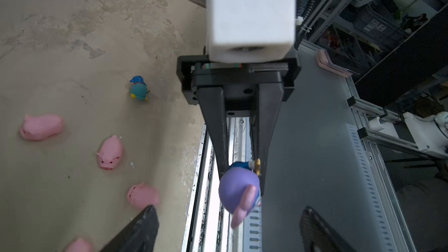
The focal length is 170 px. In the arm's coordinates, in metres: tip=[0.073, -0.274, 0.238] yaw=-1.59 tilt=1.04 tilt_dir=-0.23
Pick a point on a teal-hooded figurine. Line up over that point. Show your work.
Teal-hooded figurine: at (138, 89)
Where the gripper would land: (230, 216)
Error right in the picture ≈ -0.118 m
Error up in the picture ≈ 0.213 m
Picture right, in the arm's axes = (cos(yaw), sin(yaw)) = (cos(-1.59), sin(-1.59)) = (-0.019, -1.000)
Picture up, in the arm's axes = (-sin(yaw), cos(yaw)) = (1.000, -0.019)
Move = error right * picture right + error up * picture up = -0.118 * (-0.019, -1.000) + 0.213 * (1.000, -0.019) = (0.215, 0.114) m
New position = tip + move = (0.073, -0.274) + (0.215, 0.114) = (0.288, -0.160) m
Length of the move = sqrt(0.215^2 + 0.114^2) = 0.243 m
Lined up before moving (within 0.02 m)? 0.243 >= 0.02, so no
